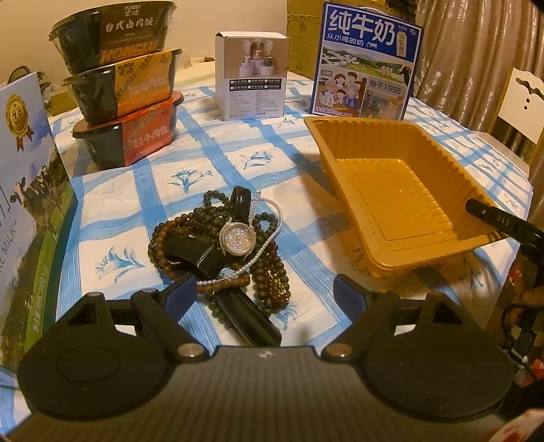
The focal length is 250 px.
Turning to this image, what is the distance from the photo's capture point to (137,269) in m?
0.23

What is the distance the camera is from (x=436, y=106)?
146.7 centimetres

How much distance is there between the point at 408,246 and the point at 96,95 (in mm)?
451

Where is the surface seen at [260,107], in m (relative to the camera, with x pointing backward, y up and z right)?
(-0.501, 0.228, -0.009)

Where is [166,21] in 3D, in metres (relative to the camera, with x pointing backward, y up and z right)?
(-0.286, 0.302, -0.154)

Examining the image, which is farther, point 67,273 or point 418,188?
point 418,188

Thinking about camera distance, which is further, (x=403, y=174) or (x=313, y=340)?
(x=403, y=174)

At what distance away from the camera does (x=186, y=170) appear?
1.169 ft

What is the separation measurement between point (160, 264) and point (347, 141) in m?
0.32

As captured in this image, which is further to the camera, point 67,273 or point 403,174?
point 403,174

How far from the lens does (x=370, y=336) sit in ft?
0.21

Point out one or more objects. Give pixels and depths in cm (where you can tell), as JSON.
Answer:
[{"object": "thin pearl chain", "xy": [270, 239]}, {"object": "rhinestone watch", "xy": [236, 240], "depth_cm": 23.1}, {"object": "blue milk carton", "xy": [369, 61], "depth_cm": 44.4}, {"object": "small white box", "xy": [253, 77], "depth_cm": 45.2}, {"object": "empty yellow plastic tray", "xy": [401, 190], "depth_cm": 33.6}, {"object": "white chair", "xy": [524, 102]}]

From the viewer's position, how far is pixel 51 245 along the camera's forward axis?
19.9cm

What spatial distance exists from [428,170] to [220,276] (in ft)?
1.13

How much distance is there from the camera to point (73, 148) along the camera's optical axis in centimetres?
40.1

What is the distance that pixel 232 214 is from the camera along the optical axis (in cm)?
24.2

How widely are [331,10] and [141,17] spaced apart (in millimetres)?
379

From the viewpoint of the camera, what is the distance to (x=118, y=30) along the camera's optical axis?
0.747 feet
